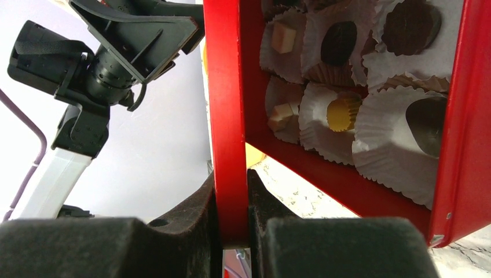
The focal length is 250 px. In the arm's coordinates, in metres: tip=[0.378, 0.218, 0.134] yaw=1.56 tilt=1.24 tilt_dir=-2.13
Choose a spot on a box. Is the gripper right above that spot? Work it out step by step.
Box: pixel (459, 215)
Spot straight below the gripper: (360, 148)
Gap right in the picture ~ 0.078 m
Gap up in the picture ~ 0.003 m
Picture right, in the arm's axes = (cos(yaw), sin(yaw)) = (cos(1.56), sin(1.56)) = (0.011, 1.000)
Picture up, in the arm's axes = (-sin(yaw), cos(yaw)) = (-1.000, 0.011)
Move = gap right * picture right + gap up * picture up = 0.078 * (0.011, 1.000) + 0.003 * (-1.000, 0.011) = (-0.002, 0.078) m
New position = tip + move = (0.378, 0.218) + (-0.002, 0.078) = (0.376, 0.296) m
Distance to move = sqrt((-0.002)**2 + 0.078**2) = 0.078 m
Lined up (within 0.02 m)? 0.078 >= 0.02, so no
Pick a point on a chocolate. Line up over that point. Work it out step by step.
Chocolate: pixel (413, 21)
Spot straight below the gripper: (360, 148)
Gap right in the picture ~ 0.019 m
Gap up in the picture ~ 0.083 m
Picture right, in the arm's axes = (cos(yaw), sin(yaw)) = (cos(1.56), sin(1.56)) = (0.011, 1.000)
Picture up, in the arm's axes = (-sin(yaw), cos(yaw)) = (-1.000, 0.011)
Move = gap right * picture right + gap up * picture up = 0.019 * (0.011, 1.000) + 0.083 * (-1.000, 0.011) = (-0.083, 0.020) m
New position = tip + move = (0.378, 0.218) + (-0.083, 0.020) = (0.295, 0.238) m
Distance to move = sqrt((-0.083)**2 + 0.020**2) = 0.085 m
Lined up before the move (within 0.02 m)? 0.085 >= 0.02, so no
